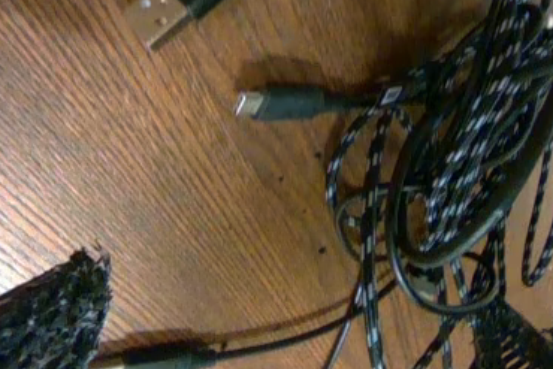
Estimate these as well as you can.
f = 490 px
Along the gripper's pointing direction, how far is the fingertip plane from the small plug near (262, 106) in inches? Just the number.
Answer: 3.0
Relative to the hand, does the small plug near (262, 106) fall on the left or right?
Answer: left
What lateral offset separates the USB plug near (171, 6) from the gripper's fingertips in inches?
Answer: 1.8 to the left
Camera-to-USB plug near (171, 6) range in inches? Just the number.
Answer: 5.1
